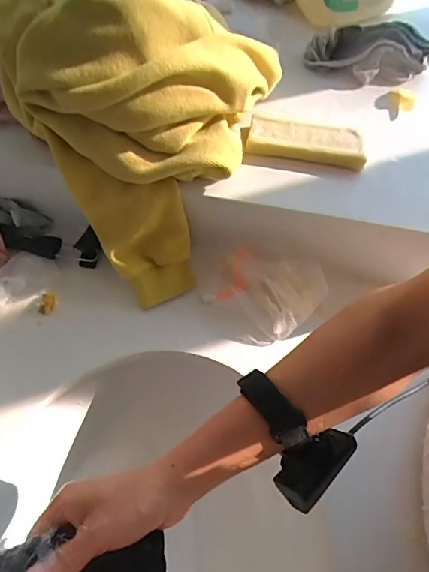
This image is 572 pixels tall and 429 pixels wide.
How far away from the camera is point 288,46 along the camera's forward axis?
0.632 metres

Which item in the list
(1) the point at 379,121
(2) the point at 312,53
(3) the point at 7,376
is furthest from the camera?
(2) the point at 312,53

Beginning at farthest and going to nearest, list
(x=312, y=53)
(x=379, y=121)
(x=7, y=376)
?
(x=312, y=53)
(x=379, y=121)
(x=7, y=376)

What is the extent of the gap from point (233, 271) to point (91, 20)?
0.886ft

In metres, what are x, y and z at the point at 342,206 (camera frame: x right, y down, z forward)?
(0.145, -0.088, 0.503)

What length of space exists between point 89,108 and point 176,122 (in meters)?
0.081

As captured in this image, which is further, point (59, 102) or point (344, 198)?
point (344, 198)

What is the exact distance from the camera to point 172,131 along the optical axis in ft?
1.439

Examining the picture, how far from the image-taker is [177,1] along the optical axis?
0.421m

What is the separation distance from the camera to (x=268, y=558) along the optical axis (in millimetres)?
596

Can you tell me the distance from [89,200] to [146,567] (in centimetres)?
36.0

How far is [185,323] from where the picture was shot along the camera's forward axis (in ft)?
1.649

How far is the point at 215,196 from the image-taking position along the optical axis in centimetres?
47.4

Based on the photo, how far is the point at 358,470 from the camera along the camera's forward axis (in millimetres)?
442

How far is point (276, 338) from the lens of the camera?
1.600ft

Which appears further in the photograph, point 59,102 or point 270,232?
point 270,232

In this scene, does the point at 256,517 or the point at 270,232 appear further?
the point at 256,517

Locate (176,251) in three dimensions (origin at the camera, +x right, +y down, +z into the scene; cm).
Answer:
(-4.4, -3.8, 51.6)

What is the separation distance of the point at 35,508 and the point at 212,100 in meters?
0.466

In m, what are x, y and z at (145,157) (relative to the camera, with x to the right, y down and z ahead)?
(-0.068, -0.126, 0.448)

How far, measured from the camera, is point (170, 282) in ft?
1.684

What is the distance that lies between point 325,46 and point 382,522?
573 mm

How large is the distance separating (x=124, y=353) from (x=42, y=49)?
300mm
